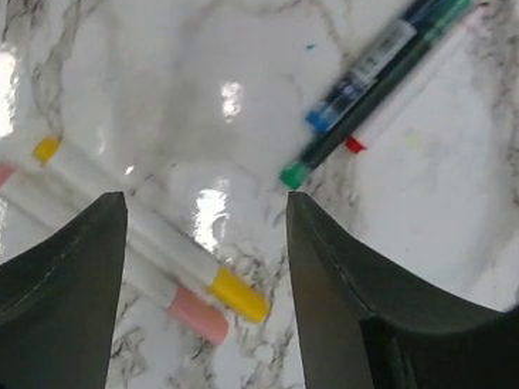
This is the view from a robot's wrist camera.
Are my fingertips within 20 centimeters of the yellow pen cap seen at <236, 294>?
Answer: yep
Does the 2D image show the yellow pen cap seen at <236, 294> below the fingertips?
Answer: yep
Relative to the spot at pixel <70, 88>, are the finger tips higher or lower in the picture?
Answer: lower
